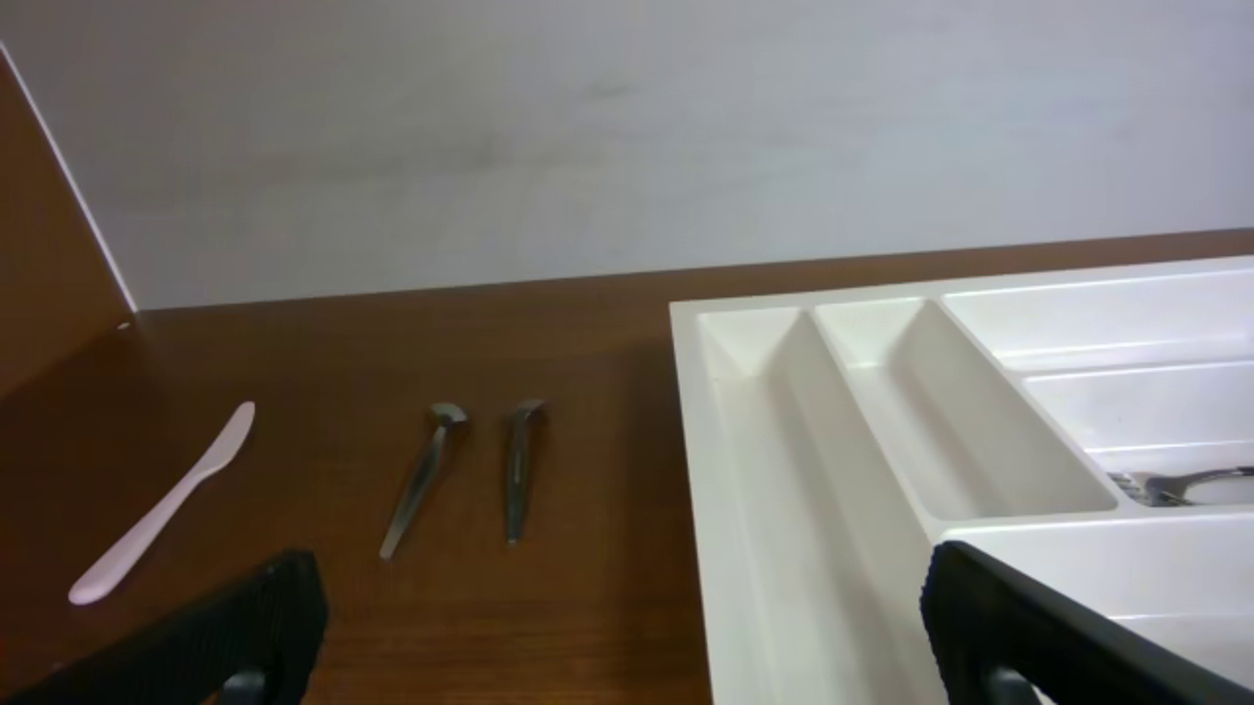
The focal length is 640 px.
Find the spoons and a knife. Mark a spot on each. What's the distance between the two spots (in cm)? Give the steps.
Spoons: at (428, 469), depth ≈ 38.3 cm
Knife: at (163, 508), depth ≈ 37.1 cm
Gap in the image plane ≈ 15.5 cm
Depth gap = 38.3 − 37.1 = 1.2 cm
Total distance = √(gap in the image plane² + depth gap²) = √(15.5² + 1.2²) = 15.5 cm
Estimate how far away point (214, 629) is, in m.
0.071
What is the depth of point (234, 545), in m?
0.343
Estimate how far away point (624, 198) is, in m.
0.594
